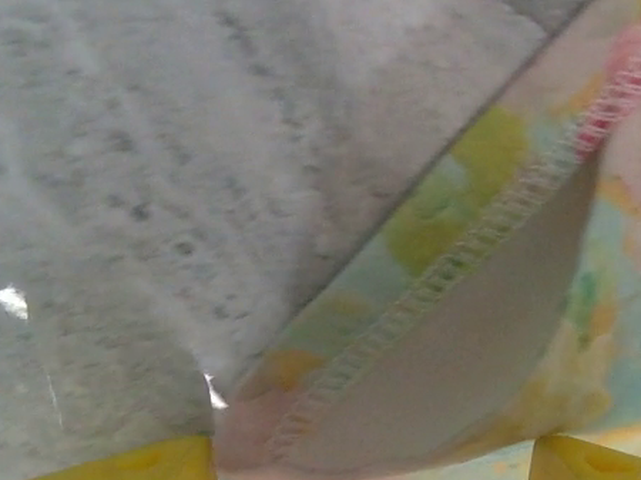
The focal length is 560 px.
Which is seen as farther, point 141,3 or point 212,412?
point 212,412

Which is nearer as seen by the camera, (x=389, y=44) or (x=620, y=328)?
(x=389, y=44)

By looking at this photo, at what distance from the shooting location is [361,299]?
94 mm

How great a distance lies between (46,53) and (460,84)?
0.057 metres

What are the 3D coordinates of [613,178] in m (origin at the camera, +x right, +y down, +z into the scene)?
(0.051, -0.011, 0.094)

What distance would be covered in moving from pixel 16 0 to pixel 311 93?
0.123ft

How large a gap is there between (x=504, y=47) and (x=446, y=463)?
75 mm

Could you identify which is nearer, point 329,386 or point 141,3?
point 141,3

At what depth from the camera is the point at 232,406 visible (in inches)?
3.83

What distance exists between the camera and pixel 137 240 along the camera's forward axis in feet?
0.275

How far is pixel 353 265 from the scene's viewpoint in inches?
3.62

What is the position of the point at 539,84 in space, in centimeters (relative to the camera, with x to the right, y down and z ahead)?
(3.5, -2.5, 8.7)

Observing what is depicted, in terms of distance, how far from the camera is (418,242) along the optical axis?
0.304 feet

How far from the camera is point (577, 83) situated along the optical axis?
0.288 ft

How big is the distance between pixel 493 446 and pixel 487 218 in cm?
4.4

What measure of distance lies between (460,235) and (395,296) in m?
0.015

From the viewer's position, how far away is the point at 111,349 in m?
0.089

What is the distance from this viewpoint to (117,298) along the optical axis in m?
0.086

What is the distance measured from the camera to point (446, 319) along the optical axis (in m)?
0.098

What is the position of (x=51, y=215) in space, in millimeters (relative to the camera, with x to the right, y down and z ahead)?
(-37, -3, 80)

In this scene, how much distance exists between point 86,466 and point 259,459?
0.031m
